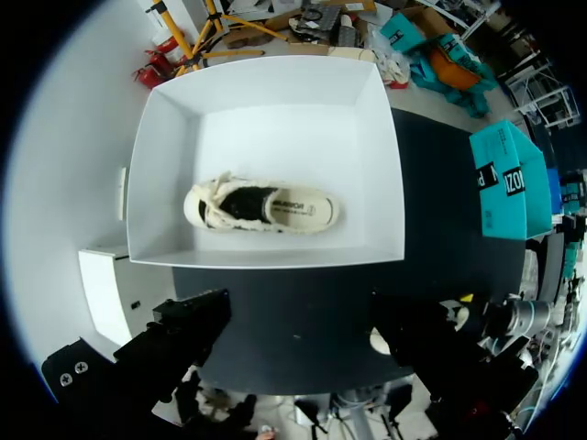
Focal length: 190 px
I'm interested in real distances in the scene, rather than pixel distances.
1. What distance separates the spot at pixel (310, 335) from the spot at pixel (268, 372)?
About 14.9 cm.
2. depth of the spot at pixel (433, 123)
About 34.6 cm.
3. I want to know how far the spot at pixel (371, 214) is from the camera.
About 31.1 cm.
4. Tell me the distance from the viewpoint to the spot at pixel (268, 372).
About 34.8 cm.
